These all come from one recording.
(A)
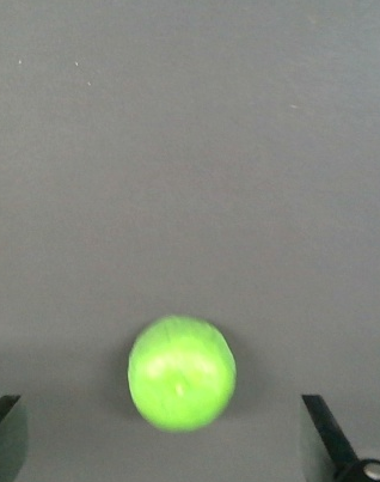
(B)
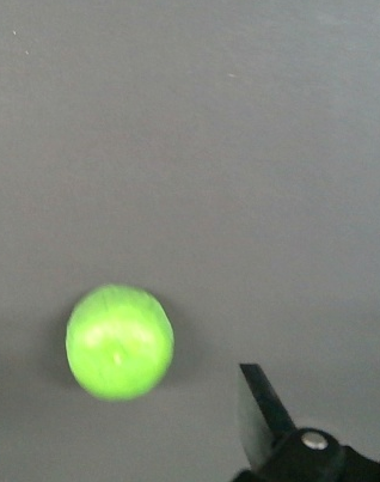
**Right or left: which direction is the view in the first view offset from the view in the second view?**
Left

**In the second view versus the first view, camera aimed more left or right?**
Right

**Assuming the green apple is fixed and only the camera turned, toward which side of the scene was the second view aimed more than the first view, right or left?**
Right

